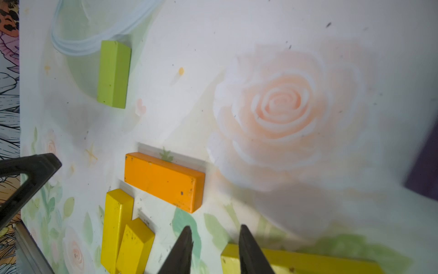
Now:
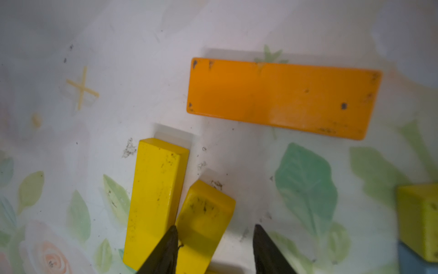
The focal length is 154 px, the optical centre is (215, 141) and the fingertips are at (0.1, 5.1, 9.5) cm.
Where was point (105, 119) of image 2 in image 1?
[99, 173]
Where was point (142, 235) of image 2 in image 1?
[108, 247]
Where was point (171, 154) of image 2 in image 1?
[118, 203]
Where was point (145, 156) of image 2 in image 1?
[108, 202]
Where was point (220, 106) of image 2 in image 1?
[136, 181]
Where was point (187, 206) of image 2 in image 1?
[124, 234]
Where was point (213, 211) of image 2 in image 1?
[135, 240]
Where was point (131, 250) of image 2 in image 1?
[104, 256]
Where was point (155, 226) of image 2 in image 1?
[113, 242]
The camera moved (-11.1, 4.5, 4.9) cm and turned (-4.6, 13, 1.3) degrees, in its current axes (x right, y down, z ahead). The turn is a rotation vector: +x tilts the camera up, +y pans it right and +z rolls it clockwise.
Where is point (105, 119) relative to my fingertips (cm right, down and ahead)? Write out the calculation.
Match in image 1: (99, 173)
Lens distortion: small
With the camera's turn undone = (99, 173) rotated by (4.6, -13, -1.3) degrees = (35, 170)
Shift in x = 35 − 105 = -70 px
Pixels from centre = 35 − 215 = -180 px
Depth = (focal length × move right − pixels from centre × move ahead) ÷ shift = (154 × (-11.1) − (-180) × 4.9) ÷ (-70) = (-1709.4 − (-882)) ÷ (-70) = -827.4 ÷ (-70) = 11.8 cm
Right of the camera = (x − centre x) × depth ÷ focal length = (105 − 215) × 11.8 ÷ 154 = -8.4 cm
Down from the camera = (y − centre y) × depth ÷ focal length = (119 − 141) × 11.8 ÷ 154 = -1.7 cm
From the fingertips = (right, down, depth) − fingertips = (-8.4, -1.7, 11.8) − (0.1, 5.1, 9.5) = (-8.5, -6.8, 2.3) cm
Between the fingers? no
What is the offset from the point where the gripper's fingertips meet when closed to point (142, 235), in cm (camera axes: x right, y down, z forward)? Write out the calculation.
Match in image 1: (108, 247)
Lens distortion: small
With the camera's turn undone = (108, 247) rotated by (4.6, -13, -1.3) degrees = (57, 252)
Shift in x = 57 − 142 = -85 px
Pixels from centre = 57 − 215 = -158 px
Depth = (focal length × move right − pixels from centre × move ahead) ÷ shift = (154 × (-11.1) − (-158) × 4.9) ÷ (-85) = (-1709.4 − (-774.2)) ÷ (-85) = -935.2 ÷ (-85) = 11.0 cm
Right of the camera ≈ -5.2 cm
Down from the camera ≈ 6.2 cm
From the fingertips = (right, down, depth) − fingertips = (-5.2, 6.2, 11.0) − (0.1, 5.1, 9.5) = (-5.3, 1.1, 1.5) cm
Between the fingers? no
